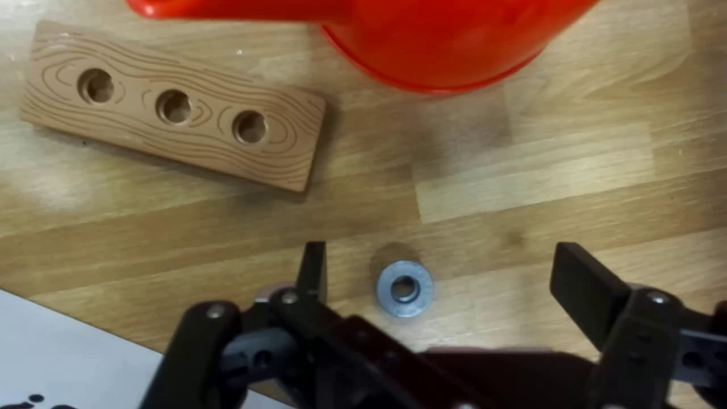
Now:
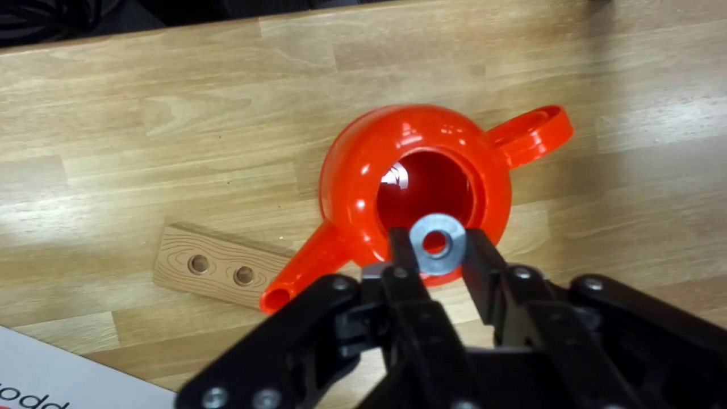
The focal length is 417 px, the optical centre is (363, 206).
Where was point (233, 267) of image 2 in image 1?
[154, 90]
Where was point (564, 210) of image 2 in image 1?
[717, 6]
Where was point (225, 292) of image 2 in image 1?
[141, 136]
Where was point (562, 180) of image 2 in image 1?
out of view
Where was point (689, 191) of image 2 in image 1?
out of view
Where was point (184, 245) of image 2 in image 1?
[70, 50]
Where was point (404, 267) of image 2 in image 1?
on the gripper
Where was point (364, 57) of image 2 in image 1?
out of view
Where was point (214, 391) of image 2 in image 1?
on the gripper
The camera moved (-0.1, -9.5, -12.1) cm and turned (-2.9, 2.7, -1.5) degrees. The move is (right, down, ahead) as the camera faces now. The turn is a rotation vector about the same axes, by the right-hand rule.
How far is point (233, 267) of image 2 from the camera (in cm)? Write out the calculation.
In image 1: (154, 90)
Lens distortion: small
With the camera's turn undone = (154, 90) rotated by (2.9, -2.7, 1.5) degrees = (129, 58)
Shift in y = 58 − 267 = -209 px
Pixels from centre = 58 − 206 = -148 px
Depth = (focal length × move down − pixels from centre × move ahead) / shift = (417 × (-9.5) − (-148) × (-12.1)) / (-209) = (-3961.5 − 1790.8) / (-209) = -5752.3 / (-209) = 27.5 cm
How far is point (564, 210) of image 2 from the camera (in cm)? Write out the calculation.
In image 1: (717, 6)
Lens distortion: small
With the camera's turn undone = (717, 6) rotated by (2.9, -2.7, 1.5) degrees = (698, -3)
Shift in y = -3 − 210 = -213 px
Pixels from centre = -3 − 206 = -209 px
Depth = (focal length × move down − pixels from centre × move ahead) / shift = (417 × (-9.5) − (-209) × (-12.1)) / (-213) = (-3961.5 − 2528.9) / (-213) = -6490.4 / (-213) = 30.5 cm
